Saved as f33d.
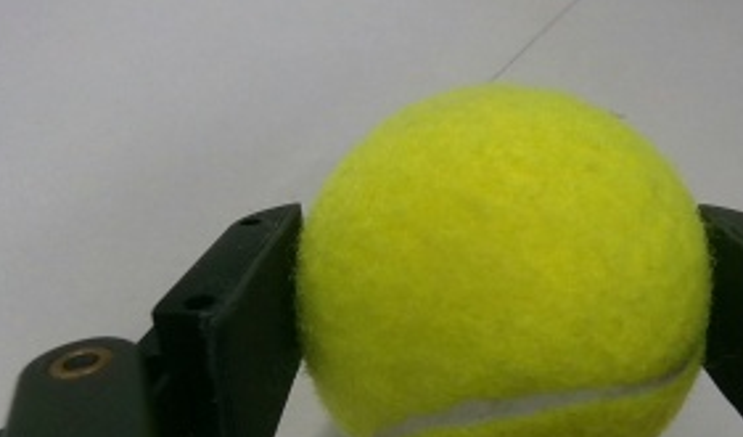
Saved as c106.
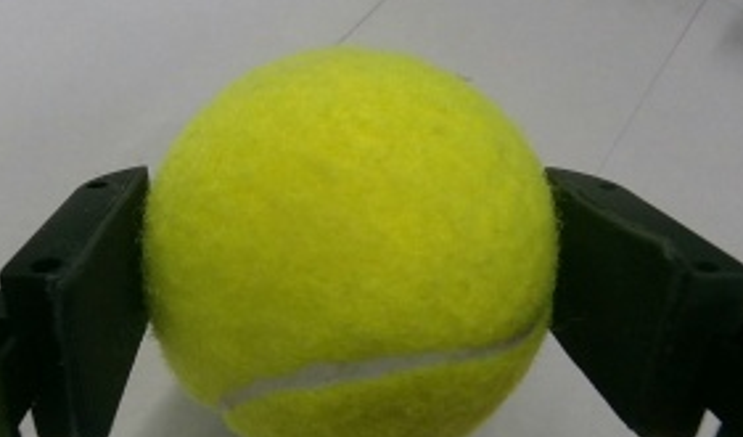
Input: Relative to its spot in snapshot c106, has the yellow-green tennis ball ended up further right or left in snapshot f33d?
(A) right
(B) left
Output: A
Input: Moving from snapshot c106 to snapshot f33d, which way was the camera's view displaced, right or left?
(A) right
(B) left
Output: B
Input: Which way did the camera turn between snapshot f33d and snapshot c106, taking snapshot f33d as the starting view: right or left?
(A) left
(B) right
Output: B
